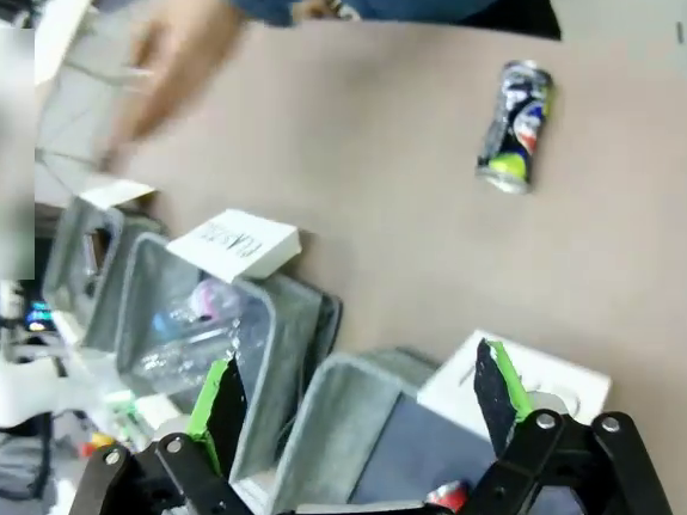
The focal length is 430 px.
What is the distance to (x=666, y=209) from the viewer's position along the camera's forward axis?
305mm

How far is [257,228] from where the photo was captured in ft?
1.608

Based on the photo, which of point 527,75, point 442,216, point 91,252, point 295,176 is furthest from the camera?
point 91,252

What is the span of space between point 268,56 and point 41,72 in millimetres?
1588

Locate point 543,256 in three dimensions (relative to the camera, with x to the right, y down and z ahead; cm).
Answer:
(17.9, -0.1, 36.4)

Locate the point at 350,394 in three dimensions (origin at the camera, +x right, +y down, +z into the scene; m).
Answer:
(0.007, 0.130, 0.402)

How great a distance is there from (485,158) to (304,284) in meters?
0.252

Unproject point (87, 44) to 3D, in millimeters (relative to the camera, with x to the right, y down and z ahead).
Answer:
(-1741, -1455, 2368)

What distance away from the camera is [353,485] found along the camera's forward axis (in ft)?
1.367

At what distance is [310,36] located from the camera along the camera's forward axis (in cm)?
55.9

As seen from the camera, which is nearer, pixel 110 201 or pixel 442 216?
pixel 442 216

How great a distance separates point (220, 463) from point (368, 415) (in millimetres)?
317

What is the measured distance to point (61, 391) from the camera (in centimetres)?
72.3

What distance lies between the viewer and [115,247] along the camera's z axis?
58.5cm

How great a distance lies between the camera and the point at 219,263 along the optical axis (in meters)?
0.446

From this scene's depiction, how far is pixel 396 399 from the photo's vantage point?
16.10 inches

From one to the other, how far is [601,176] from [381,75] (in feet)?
0.901

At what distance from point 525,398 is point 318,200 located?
421 mm

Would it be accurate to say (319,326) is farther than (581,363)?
Yes

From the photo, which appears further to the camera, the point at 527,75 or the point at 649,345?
the point at 527,75

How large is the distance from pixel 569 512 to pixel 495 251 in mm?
255

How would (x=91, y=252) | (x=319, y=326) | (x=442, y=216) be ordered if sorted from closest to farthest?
(x=442, y=216) < (x=319, y=326) < (x=91, y=252)

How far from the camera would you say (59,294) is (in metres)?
0.745
